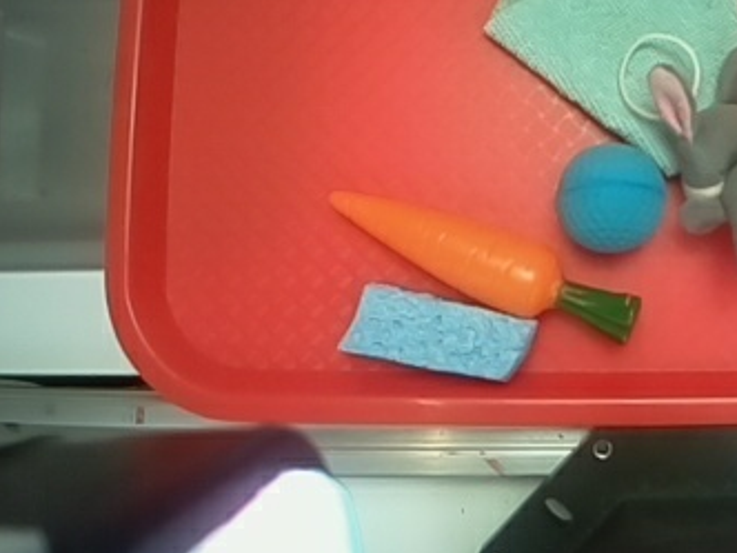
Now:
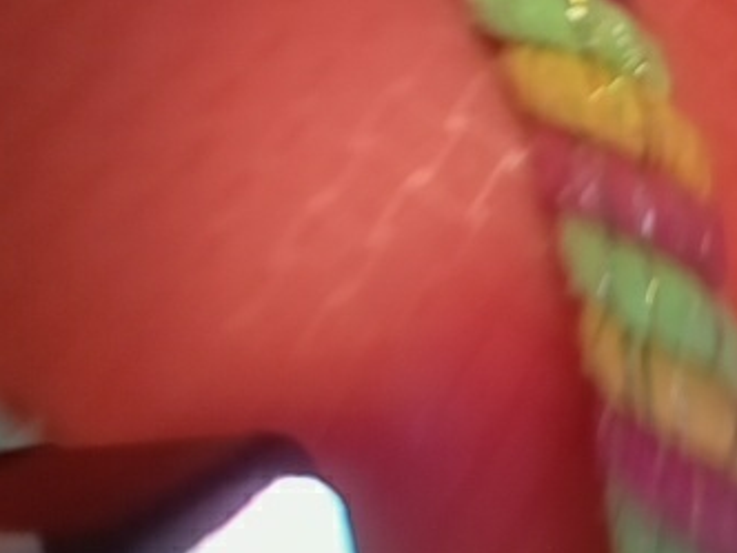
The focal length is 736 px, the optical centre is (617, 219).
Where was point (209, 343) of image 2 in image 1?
out of view
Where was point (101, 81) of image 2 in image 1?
out of view
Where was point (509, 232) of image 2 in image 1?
out of view
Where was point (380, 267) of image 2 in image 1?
out of view
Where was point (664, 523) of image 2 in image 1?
out of view
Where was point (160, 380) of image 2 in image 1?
out of view
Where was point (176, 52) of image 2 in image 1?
out of view
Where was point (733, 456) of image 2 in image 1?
out of view
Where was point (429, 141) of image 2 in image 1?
out of view
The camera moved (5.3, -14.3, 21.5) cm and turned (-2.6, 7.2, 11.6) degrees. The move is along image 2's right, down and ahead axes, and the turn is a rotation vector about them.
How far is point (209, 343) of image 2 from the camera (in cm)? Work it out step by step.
Match in image 1: out of view, so can't triangulate
Depth by eye ≈ 8.1 cm
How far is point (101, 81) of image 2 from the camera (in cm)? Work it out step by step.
Match in image 1: out of view, so can't triangulate
Depth by eye ≈ 8.2 cm
